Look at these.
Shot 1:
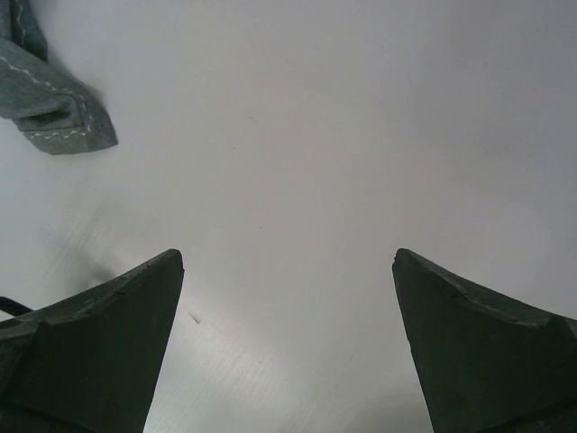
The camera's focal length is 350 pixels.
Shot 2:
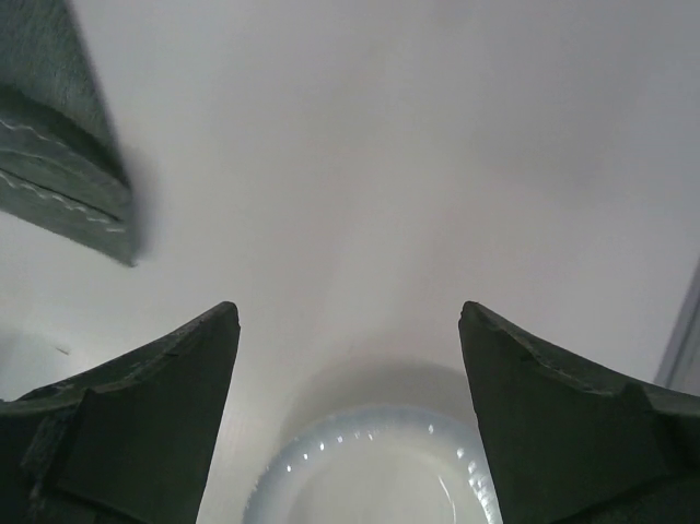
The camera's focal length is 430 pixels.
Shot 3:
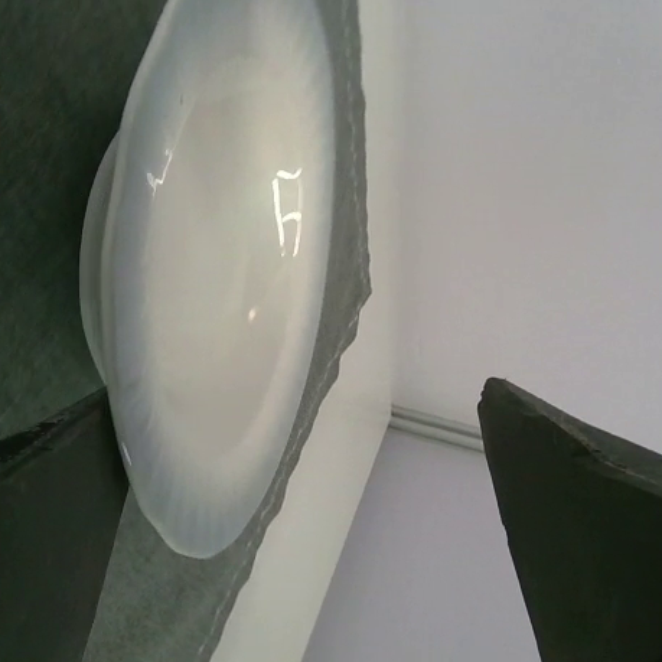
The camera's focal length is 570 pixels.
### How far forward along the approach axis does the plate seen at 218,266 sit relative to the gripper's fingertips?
8.1 centimetres

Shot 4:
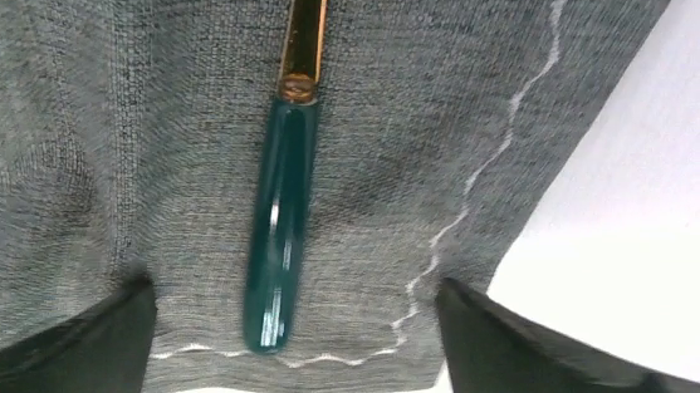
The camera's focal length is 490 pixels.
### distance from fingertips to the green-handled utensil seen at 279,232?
3.1 centimetres

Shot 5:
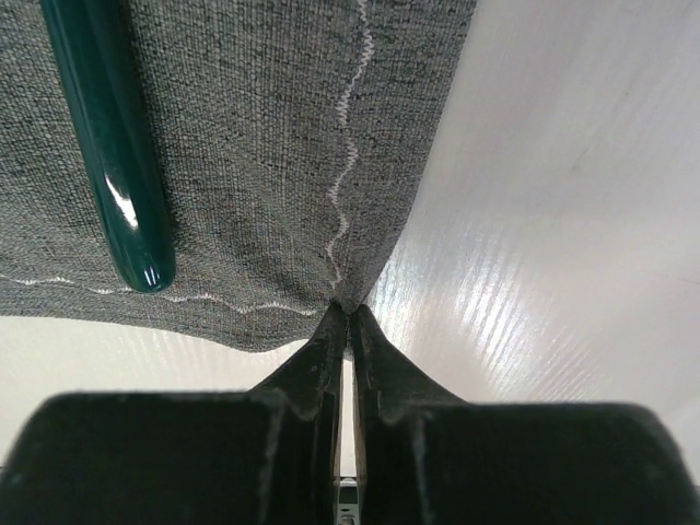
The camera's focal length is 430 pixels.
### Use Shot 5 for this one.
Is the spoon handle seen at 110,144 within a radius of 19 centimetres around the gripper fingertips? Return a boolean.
true

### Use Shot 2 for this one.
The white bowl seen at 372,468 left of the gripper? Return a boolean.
false

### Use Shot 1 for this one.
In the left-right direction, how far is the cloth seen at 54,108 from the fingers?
23.6 centimetres to the left

